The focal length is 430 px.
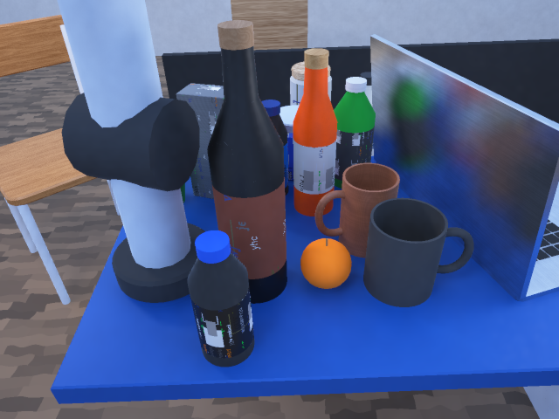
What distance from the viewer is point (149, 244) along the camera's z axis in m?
0.491

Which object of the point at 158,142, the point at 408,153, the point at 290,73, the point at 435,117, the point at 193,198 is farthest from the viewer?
the point at 290,73

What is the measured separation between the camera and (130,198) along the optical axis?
45.5cm

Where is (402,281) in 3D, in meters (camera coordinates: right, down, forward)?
(0.134, 0.079, 0.475)

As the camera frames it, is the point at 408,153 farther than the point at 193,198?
No

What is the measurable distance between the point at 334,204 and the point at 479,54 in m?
0.567

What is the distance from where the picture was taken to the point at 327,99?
559mm

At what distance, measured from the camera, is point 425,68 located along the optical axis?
0.524m

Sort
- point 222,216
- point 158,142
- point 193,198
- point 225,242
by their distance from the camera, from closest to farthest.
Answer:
point 225,242 < point 158,142 < point 222,216 < point 193,198

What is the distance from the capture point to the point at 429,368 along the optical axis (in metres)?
0.433

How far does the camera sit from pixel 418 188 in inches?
25.07

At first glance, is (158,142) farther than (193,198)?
No

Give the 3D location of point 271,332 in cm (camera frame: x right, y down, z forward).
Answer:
(-0.9, 13.4, 47.5)

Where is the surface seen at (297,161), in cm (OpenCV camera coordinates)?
(2.5, -6.6, 60.5)

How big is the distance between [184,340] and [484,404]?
3.511 feet

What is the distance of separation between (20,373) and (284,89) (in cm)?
116.6

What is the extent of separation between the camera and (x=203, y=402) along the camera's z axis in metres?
1.231

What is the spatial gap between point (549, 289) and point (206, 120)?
480 mm

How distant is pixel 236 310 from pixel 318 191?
266mm

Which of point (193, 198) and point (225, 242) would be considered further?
point (193, 198)

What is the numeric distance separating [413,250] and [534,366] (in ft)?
0.532

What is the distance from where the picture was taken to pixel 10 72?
1.474m

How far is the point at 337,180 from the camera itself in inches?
27.57
